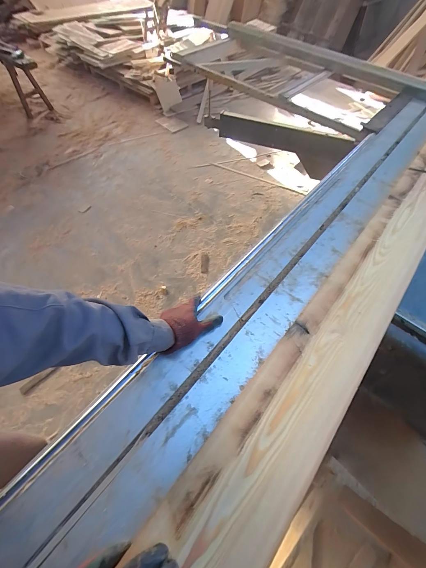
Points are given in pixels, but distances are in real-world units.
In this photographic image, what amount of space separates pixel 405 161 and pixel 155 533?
1.51 metres

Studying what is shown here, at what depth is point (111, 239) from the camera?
1.80 meters

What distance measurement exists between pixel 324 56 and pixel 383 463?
2.53 metres

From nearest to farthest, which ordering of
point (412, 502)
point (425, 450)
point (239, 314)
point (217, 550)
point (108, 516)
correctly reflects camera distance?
point (217, 550), point (108, 516), point (239, 314), point (412, 502), point (425, 450)

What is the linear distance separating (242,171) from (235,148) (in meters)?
0.32

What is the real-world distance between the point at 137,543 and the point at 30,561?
0.17 metres

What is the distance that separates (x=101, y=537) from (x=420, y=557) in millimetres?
596

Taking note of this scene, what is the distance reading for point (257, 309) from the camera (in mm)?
651

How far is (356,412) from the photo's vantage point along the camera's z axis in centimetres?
113.5

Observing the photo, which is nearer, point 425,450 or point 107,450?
point 107,450

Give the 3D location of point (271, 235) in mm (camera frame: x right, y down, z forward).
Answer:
(181, -149, 794)

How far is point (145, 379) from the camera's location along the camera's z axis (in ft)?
1.78

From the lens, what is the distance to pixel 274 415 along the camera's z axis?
0.47 m

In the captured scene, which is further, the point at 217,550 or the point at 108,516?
the point at 108,516

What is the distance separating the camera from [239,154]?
2407mm

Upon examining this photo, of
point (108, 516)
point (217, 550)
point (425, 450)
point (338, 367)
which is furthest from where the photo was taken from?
point (425, 450)

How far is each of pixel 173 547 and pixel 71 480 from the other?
212mm

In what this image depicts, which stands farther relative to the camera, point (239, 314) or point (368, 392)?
point (368, 392)

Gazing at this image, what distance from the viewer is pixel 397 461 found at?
43.96 inches

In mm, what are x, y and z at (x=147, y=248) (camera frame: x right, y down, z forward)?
(-458, -253, 1806)

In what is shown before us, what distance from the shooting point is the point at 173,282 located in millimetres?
1658

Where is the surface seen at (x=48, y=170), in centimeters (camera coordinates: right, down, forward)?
(-149.1, -103.3, 232.8)

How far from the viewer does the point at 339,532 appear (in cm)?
101.8
